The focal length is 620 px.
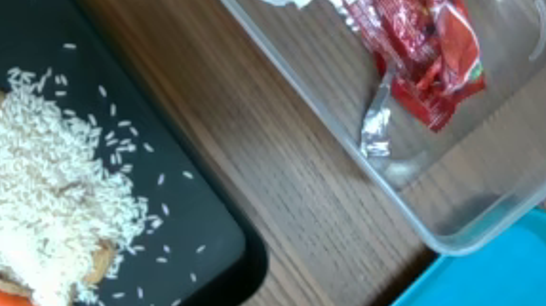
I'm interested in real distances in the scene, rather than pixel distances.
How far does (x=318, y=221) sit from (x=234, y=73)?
103 millimetres

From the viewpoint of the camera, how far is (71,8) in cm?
34.8

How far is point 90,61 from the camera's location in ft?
1.155

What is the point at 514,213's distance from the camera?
285mm

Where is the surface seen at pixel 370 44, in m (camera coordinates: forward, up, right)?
(0.365, 0.065, 0.058)

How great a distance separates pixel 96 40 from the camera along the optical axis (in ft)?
1.151

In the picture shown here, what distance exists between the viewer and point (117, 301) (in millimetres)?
368

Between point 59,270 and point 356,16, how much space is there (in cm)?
22.2

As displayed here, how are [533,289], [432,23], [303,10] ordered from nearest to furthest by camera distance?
[432,23], [303,10], [533,289]

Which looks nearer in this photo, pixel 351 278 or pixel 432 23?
pixel 432 23

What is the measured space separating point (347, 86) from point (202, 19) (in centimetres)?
9.4

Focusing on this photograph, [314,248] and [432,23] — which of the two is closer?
[432,23]

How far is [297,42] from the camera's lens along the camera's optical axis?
14.39 inches

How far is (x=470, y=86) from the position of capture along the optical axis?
1.159 ft

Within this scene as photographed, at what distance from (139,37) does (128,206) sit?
0.097m

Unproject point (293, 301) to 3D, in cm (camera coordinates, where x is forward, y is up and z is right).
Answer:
(38.3, -9.1, 1.3)

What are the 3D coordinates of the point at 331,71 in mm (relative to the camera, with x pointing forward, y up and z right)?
(370, 49, 36)

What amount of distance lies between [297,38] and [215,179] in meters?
0.096

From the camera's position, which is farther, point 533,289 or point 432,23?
point 533,289

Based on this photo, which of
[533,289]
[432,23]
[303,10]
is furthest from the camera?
[533,289]

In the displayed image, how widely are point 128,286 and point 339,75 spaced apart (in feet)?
0.578

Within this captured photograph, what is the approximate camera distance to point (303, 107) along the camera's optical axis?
14.60 inches

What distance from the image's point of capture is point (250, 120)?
36.9 cm
